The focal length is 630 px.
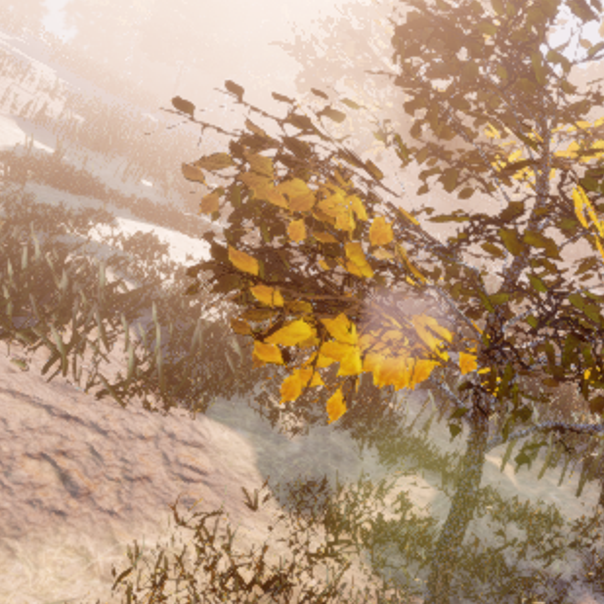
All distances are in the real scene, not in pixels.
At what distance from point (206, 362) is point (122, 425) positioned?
314 cm

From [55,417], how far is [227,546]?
8.96 feet

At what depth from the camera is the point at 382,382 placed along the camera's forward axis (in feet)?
12.4

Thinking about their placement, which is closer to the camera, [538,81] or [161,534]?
[538,81]

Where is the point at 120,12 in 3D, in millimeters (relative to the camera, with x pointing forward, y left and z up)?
(65252, 19040, 31090)

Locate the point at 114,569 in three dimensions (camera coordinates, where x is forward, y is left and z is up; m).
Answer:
(6.54, 1.67, -2.39)

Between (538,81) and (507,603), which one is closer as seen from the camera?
(538,81)

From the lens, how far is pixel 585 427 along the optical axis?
5.47m

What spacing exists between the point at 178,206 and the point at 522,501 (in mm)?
18269

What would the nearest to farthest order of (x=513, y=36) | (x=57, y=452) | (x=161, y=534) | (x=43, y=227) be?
(x=513, y=36) → (x=161, y=534) → (x=57, y=452) → (x=43, y=227)

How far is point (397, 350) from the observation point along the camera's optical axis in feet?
13.0

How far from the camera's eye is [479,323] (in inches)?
1164

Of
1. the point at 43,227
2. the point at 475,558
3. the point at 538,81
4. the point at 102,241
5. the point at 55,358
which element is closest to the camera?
the point at 538,81

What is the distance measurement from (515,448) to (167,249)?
1128cm

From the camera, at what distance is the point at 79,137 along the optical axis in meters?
27.4

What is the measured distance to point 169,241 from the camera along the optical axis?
2016 cm

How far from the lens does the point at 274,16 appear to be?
58949mm

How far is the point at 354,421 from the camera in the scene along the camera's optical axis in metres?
11.0

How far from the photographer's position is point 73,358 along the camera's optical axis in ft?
30.4

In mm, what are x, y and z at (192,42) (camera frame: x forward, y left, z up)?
(51106, 8993, 22047)

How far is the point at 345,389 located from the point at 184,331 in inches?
129

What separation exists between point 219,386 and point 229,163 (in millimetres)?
6958

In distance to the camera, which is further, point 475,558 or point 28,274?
point 28,274
